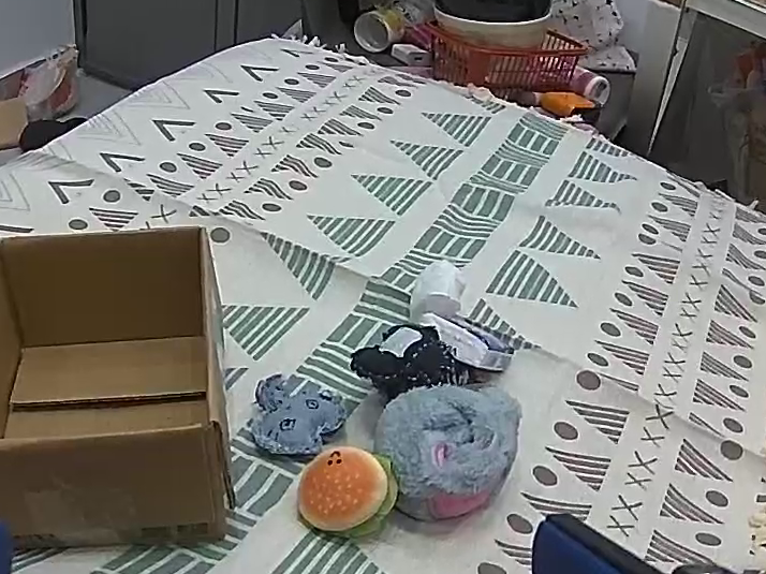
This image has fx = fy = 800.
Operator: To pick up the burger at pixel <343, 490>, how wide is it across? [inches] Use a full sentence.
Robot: The burger at pixel <343, 490> is roughly 2.2 inches across.
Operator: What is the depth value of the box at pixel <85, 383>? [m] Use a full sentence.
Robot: The box at pixel <85, 383> appears at a camera distance of 0.539 meters.
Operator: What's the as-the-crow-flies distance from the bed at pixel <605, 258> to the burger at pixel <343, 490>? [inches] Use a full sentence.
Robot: In the real scene, the bed at pixel <605, 258> and the burger at pixel <343, 490> are separated by 14.9 inches, point to point.
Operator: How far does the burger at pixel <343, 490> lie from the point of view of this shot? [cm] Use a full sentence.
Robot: The burger at pixel <343, 490> appears at a camera distance of 42.9 centimeters.
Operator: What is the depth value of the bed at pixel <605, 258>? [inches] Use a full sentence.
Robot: The bed at pixel <605, 258> has a depth from the camera of 26.1 inches.
